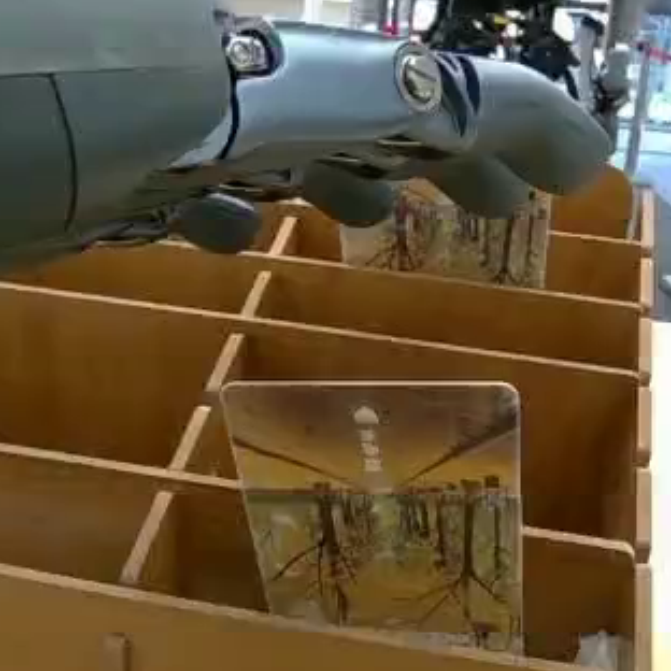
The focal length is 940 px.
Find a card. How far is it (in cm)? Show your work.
Pixel: (379, 463)
Edge pixels: (248, 517), (521, 517)
Apparent span = 521 - 248 = 273 px
Actual span ≈ 5.1 cm
Distance from the camera = focal length · actual span / apparent span = 940 · 5.1 / 273 = 17.6 cm
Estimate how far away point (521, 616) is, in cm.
18.1
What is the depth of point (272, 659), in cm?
17.1
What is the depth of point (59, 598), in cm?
17.6
